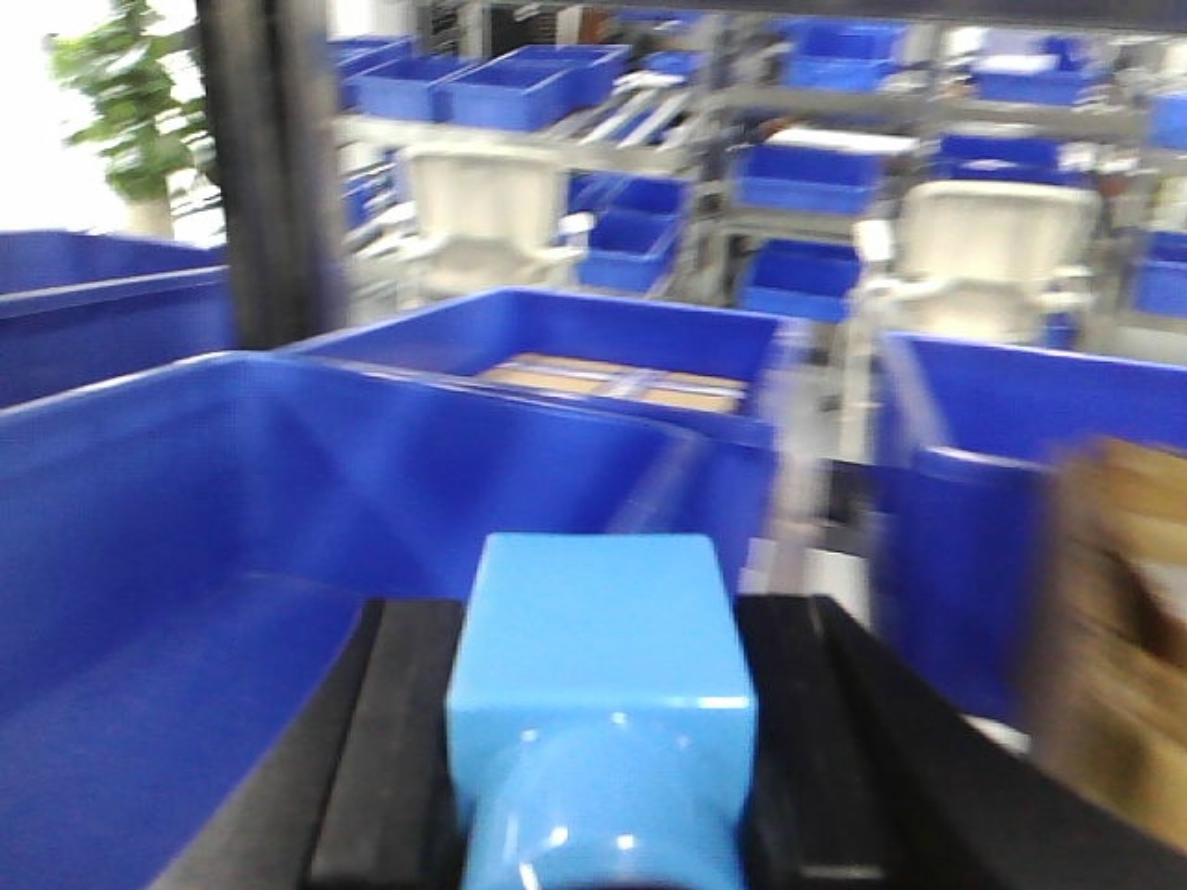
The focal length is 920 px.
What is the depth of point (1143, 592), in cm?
36.2
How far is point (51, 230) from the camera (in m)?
1.145
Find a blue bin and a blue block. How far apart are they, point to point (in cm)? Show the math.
Blue bin: at (974, 421), depth ≈ 90.9 cm
Blue block: at (603, 705), depth ≈ 8.4 cm
Difference in the image plane ≈ 37.6 cm
Depth difference = 90.9 - 8.4 = 82.5 cm
Total distance = √(difference in the image plane² + depth difference²) = √(37.6² + 82.5²) = 90.7 cm
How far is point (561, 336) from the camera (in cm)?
102.8
